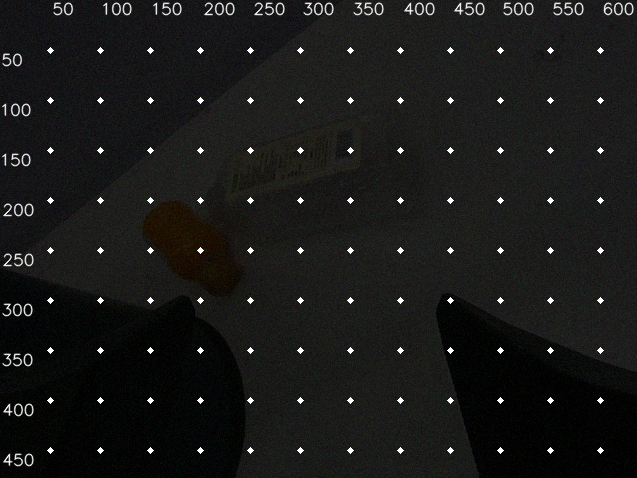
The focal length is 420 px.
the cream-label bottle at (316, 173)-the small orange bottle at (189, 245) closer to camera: The cream-label bottle
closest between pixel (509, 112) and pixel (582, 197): Pixel (582, 197)
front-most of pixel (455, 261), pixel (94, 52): Pixel (455, 261)
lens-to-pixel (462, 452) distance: 283 mm
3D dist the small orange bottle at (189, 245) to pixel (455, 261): 259 mm
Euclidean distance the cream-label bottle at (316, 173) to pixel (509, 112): 177 mm
